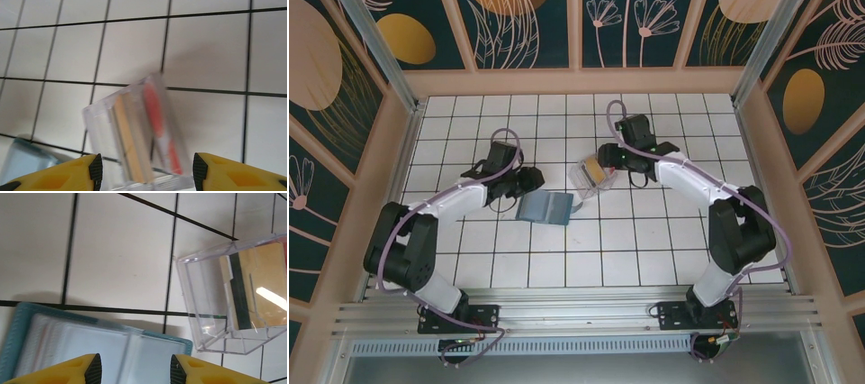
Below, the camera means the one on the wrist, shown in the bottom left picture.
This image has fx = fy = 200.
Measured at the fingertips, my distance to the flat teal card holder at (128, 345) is 8.3 centimetres.
